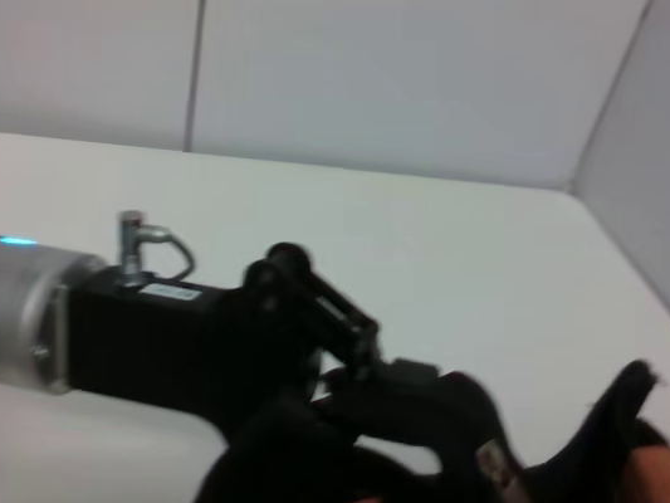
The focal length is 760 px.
> How far is the spot at <336, 228> from where the picture was taken? Use cm. Roughly is fine. Write numbers in words.
sixty-five centimetres
> Estimate the distance from the camera to the spot at <592, 315>. Use cm. Roughly is fine. Write numbers in words.
sixty-two centimetres
> Which is further into the scene, the spot at <410, 63> or the spot at <287, 304>?
the spot at <410, 63>
> What depth does the camera see the spot at <121, 364> at? Use cm. Roughly is fine. Write numbers in words.
twenty-nine centimetres
> What's the distance between the spot at <410, 63> and the spot at <194, 309>? Use cm. Roughly is fine. Write numbers in words.
forty-eight centimetres
